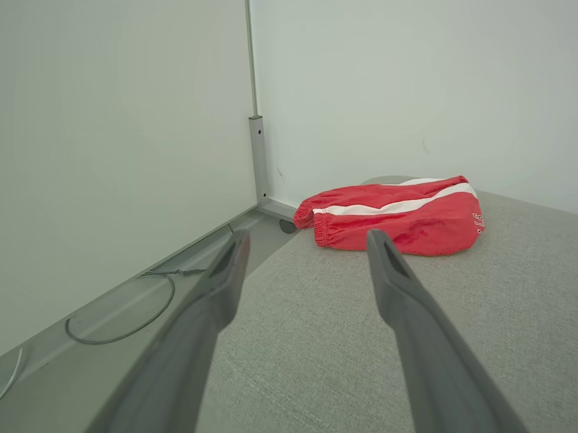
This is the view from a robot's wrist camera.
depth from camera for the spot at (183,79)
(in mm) Roughly 685mm from the viewpoint.
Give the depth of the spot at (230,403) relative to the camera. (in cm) Its depth is about 23.9cm.
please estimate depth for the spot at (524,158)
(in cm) Approximately 56.5cm.
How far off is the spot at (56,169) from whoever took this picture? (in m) I'd say 0.553m.
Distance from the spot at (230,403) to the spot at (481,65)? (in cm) It comes to 68.9cm.
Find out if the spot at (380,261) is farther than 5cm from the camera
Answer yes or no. yes
